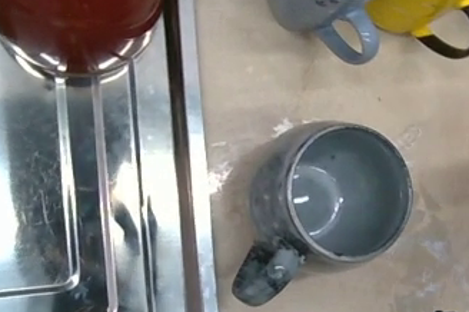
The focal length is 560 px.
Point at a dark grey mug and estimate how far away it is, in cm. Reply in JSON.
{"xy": [329, 195], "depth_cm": 40.3}
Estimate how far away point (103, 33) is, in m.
0.321
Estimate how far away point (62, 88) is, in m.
0.350
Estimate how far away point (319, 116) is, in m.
0.409
